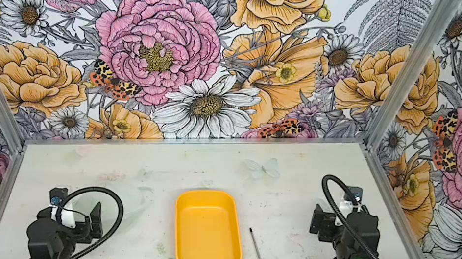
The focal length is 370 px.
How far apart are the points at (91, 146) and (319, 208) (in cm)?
74.0
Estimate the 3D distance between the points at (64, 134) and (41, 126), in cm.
7.8
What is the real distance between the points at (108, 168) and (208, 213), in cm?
35.4
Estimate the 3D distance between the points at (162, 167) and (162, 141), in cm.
14.1
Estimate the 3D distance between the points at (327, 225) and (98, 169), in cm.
68.6
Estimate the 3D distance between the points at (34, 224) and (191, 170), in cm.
55.4
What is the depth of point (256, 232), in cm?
101.1
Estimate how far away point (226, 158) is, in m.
1.214
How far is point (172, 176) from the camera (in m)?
1.147
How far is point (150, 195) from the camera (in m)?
1.104
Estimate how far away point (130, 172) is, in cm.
114.8
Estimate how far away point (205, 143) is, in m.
1.269
